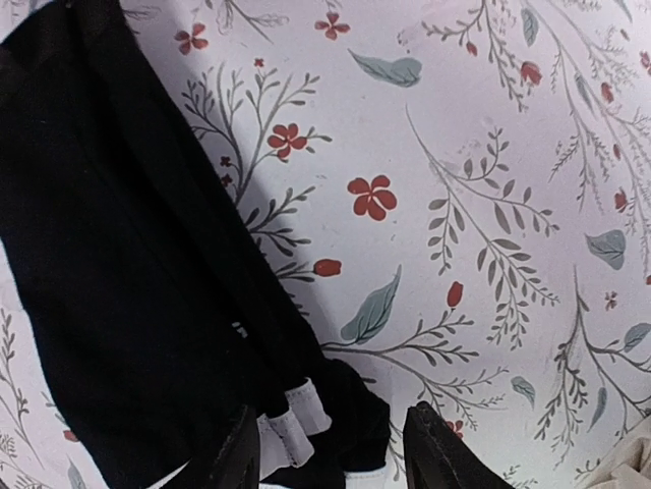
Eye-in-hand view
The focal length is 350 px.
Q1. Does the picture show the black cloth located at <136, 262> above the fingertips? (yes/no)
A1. Yes.

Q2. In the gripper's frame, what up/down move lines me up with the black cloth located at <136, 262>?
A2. It's 1.4 in up.

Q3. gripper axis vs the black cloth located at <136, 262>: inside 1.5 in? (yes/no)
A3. No.

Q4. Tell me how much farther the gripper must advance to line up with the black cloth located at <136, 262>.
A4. Something like 1.2 in.

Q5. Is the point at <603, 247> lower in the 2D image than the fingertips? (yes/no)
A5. No.

